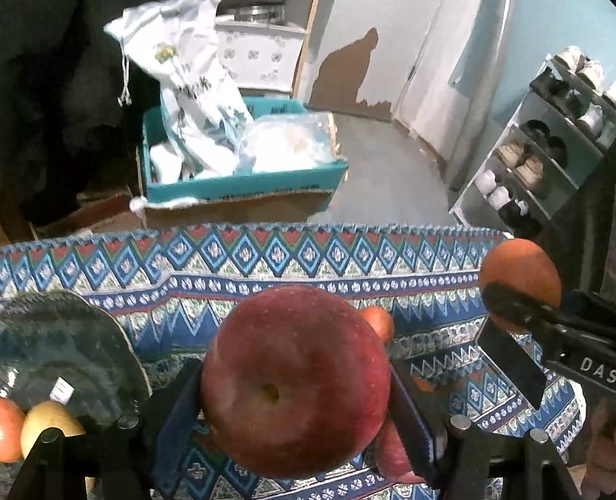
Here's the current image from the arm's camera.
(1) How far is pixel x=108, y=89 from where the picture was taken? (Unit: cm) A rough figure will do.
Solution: 37
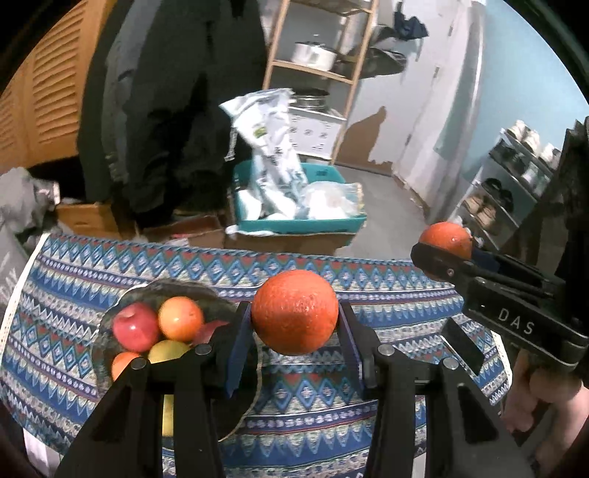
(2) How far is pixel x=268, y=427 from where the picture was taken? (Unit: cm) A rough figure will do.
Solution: 22
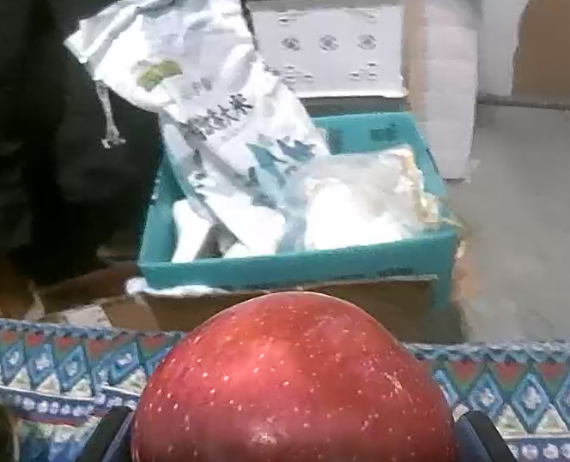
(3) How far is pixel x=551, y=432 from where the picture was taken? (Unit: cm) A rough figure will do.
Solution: 34
